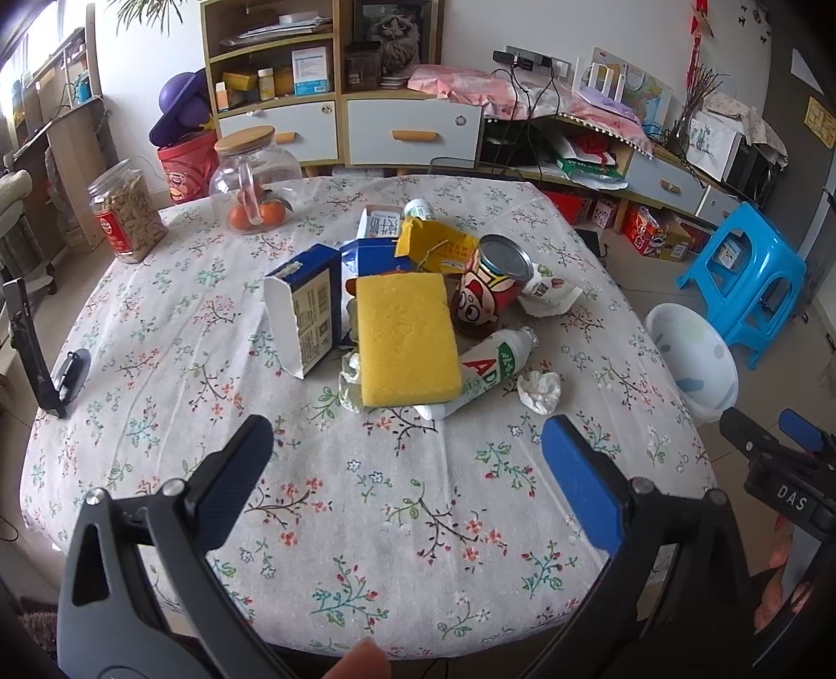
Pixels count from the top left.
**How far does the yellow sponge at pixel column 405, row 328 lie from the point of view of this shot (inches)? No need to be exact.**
8 in.

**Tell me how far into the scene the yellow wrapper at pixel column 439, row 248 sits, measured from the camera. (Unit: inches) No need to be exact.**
12 in from the camera.

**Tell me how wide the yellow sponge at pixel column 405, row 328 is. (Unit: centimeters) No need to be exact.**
Roughly 6 cm.

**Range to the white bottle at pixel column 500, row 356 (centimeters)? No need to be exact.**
Close to 23 cm.

